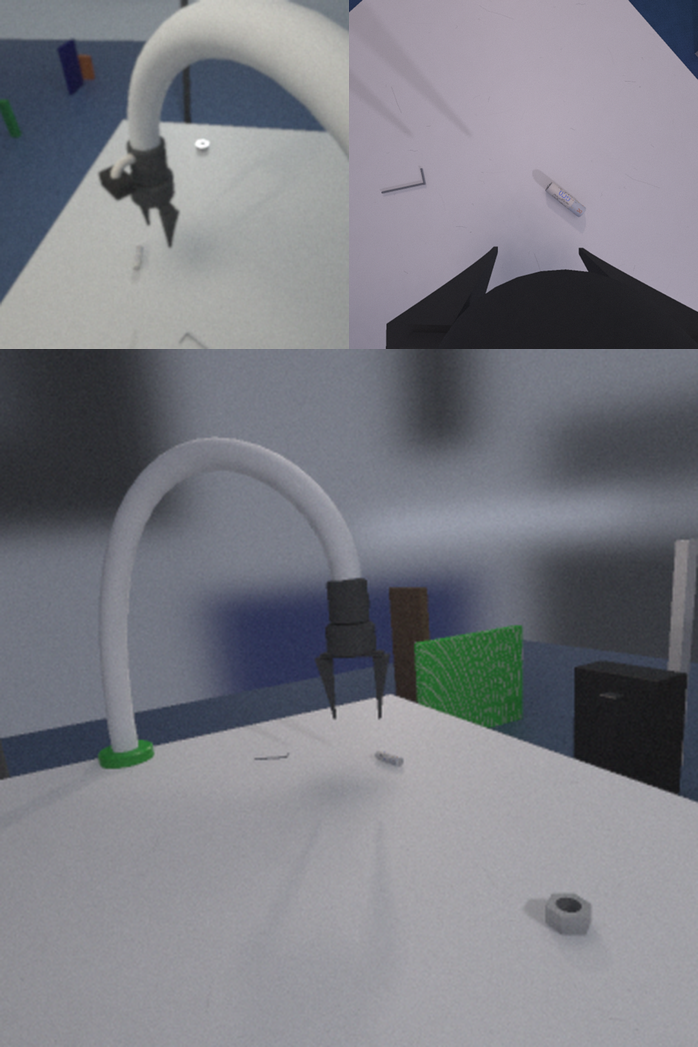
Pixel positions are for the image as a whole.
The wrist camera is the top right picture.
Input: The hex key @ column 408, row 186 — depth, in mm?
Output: 227 mm
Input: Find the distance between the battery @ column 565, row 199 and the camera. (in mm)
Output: 212 mm
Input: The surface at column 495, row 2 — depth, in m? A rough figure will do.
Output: 0.23 m
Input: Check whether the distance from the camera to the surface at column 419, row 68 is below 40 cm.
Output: Yes
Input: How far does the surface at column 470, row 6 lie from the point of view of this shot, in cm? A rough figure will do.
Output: 23 cm
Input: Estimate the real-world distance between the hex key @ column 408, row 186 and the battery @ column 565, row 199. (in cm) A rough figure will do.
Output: 19 cm
